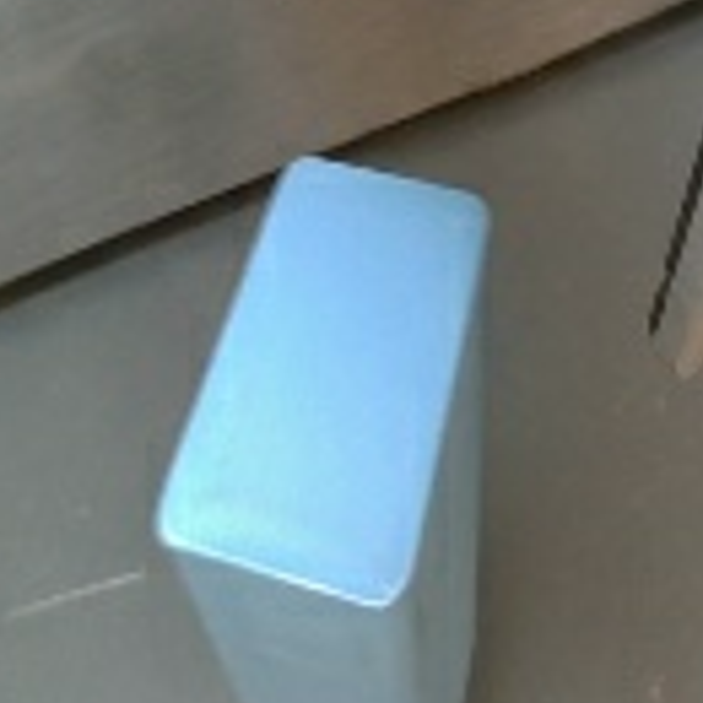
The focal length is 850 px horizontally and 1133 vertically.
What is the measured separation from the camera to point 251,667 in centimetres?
10.4

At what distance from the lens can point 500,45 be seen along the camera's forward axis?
24.1 cm

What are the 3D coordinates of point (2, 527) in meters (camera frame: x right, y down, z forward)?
(-0.080, 0.030, 0.205)

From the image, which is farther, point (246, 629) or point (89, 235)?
point (89, 235)

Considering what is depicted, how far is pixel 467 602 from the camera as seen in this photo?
0.147 meters

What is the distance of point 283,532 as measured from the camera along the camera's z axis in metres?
0.085

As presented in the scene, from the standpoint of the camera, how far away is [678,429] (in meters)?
0.197

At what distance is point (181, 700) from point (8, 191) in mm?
107

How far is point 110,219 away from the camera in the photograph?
22.9 centimetres

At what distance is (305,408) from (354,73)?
0.157 metres

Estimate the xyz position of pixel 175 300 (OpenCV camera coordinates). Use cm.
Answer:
(-4.6, -1.0, 22.9)

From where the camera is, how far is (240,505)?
0.284 feet

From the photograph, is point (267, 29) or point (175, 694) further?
point (267, 29)

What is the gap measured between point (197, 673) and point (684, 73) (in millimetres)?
187

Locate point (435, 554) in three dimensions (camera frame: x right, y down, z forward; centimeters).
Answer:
(1.0, 1.7, 9.6)

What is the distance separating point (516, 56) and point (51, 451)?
0.490 ft

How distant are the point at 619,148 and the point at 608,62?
29mm

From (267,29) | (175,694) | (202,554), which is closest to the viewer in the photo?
(202,554)

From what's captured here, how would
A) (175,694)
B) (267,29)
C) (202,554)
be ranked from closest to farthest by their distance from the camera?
(202,554) < (175,694) < (267,29)

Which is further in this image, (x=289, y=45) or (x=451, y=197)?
(x=289, y=45)

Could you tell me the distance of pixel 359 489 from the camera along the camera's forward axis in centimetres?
8.6

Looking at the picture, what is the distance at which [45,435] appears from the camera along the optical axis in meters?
0.214

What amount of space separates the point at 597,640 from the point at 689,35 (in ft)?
0.504
